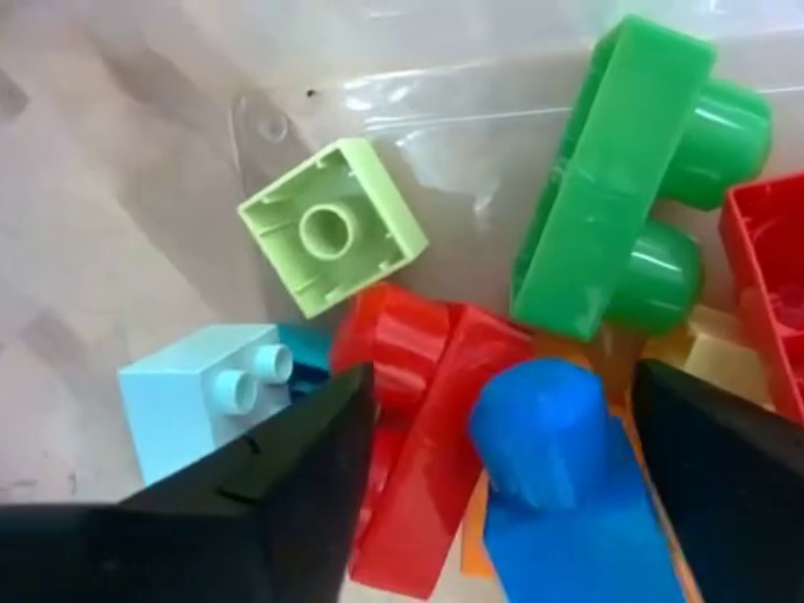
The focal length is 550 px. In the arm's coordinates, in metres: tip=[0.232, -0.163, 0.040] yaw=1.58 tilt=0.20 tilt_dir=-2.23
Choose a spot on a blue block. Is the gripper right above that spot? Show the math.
Blue block: at (543, 444)
Spot straight below the gripper: (516, 393)
Gap right in the image ≈ 0.006 m
Gap up in the image ≈ -0.004 m
Image right, in the arm's axes = (cos(yaw), sin(yaw)) = (cos(1.58), sin(1.58)) = (-0.009, 1.000)
Image up, in the arm's axes = (-sin(yaw), cos(yaw)) = (-1.000, -0.009)
Move = gap right × image right + gap up × image up = 0.006 × (-0.009, 1.000) + (-0.004) × (-1.000, -0.009) = (0.004, 0.006) m
New position = tip + move = (0.232, -0.163) + (0.004, 0.006) = (0.236, -0.157) m
Length of the move = √(0.004² + 0.006²) = 0.007 m
Lined up (within 0.02 m)? 0.007 < 0.02, so yes
